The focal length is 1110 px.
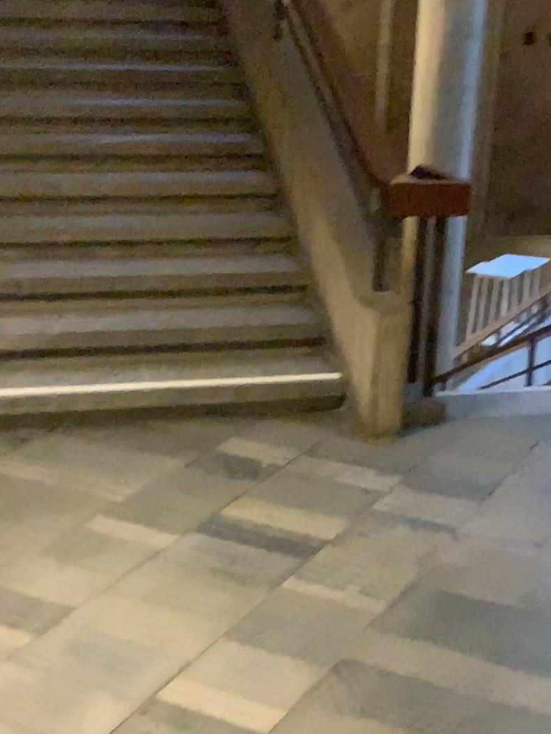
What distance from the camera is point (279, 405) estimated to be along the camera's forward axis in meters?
4.35

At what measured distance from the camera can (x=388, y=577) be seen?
10.1ft

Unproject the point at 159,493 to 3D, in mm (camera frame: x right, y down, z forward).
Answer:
(-376, 414, 3593)

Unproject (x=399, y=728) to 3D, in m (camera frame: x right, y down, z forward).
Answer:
(0.27, 0.80, 2.39)

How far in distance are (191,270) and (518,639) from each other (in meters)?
2.57

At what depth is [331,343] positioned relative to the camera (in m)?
4.46

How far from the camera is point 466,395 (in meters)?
4.56

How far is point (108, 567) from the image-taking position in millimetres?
3103

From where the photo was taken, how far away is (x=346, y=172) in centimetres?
435

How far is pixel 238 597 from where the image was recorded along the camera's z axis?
295 cm

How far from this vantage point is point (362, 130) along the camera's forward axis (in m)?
4.41

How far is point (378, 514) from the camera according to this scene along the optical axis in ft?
11.4

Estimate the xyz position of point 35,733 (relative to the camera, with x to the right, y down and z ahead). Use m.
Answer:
(-0.52, 0.79, 2.34)

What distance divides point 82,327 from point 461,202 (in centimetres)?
157
